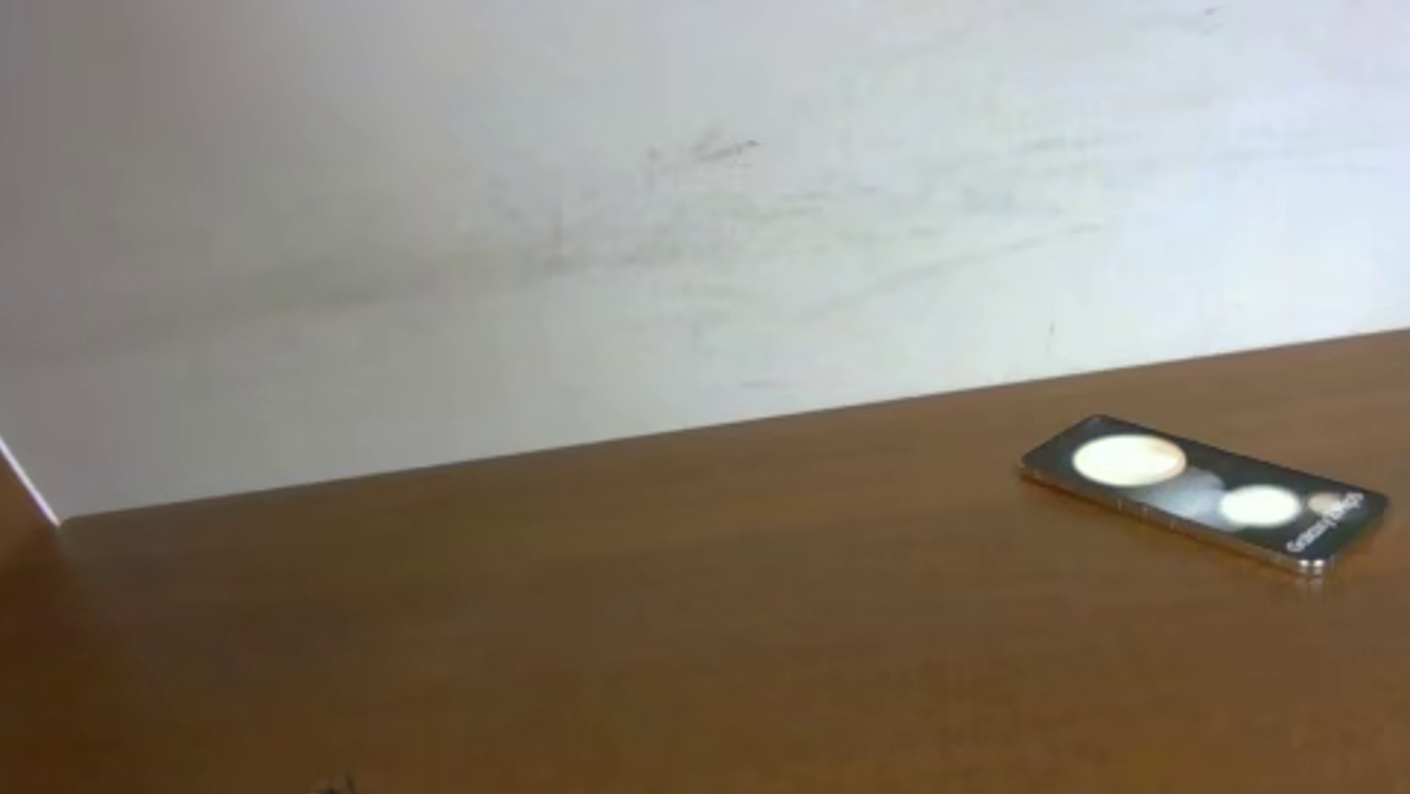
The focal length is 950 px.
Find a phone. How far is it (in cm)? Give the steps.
Location: (1274, 512)
Opposite edges: (1038, 447), (1359, 537)
Size in pixels = √((1359 - 1038)² + (537 - 447)²) = 333 px
True size ≈ 16.3 cm
Depth = focal length · true size / size in pixels = 950 · 16.3 / 333 = 46.5 cm
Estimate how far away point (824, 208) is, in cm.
56.1
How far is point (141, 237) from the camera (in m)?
0.567
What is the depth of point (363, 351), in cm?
60.4
